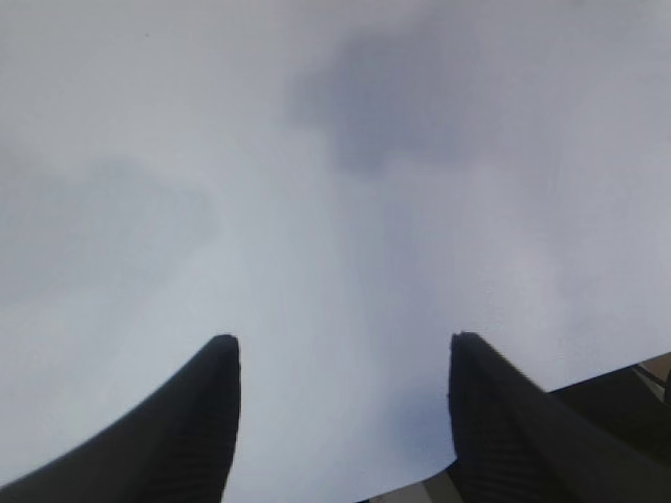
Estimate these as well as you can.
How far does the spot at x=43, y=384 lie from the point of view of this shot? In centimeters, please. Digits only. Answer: 25.3
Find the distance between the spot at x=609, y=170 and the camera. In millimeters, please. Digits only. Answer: 270
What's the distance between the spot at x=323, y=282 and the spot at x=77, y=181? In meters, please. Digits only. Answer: 0.127
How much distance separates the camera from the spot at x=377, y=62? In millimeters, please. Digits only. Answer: 253
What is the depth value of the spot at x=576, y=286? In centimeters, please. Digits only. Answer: 27.4
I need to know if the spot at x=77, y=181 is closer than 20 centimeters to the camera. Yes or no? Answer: No.
